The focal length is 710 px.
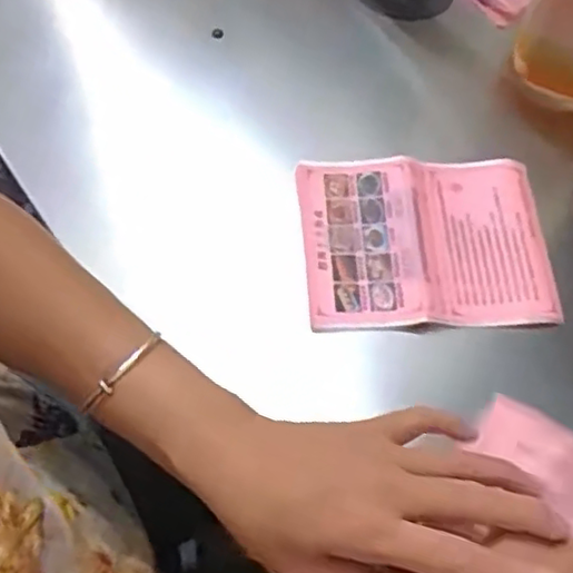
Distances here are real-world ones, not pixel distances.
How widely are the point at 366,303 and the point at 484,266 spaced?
82 millimetres

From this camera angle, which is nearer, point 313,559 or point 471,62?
point 313,559

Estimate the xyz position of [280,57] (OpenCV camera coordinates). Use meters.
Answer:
(-0.005, -0.189, 0.594)

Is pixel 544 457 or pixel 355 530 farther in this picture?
pixel 544 457

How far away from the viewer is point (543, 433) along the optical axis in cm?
39.1

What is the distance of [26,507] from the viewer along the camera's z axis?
0.313 m

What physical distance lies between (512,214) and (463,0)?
0.682ft

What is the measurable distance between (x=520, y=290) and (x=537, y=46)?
0.620 ft

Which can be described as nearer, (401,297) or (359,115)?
(401,297)

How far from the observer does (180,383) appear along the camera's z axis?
14.39 inches

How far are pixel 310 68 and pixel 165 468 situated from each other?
363mm

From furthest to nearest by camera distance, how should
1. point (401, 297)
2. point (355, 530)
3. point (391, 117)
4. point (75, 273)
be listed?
point (391, 117), point (401, 297), point (75, 273), point (355, 530)

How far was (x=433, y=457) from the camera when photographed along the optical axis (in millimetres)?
352

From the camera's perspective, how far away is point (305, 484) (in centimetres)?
33.5

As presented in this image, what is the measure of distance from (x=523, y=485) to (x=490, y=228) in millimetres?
184

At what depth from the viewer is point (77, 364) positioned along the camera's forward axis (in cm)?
35.2

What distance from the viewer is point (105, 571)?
1.246ft

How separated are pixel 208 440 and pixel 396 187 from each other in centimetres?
22.3

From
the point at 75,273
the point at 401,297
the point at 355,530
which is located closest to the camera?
the point at 355,530

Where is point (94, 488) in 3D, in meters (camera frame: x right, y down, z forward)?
(-0.114, 0.120, 0.416)

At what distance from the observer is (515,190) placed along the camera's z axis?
0.480 meters

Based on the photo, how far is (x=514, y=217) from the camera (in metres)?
0.473

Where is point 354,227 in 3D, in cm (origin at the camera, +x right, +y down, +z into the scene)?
(4.4, -3.8, 46.2)
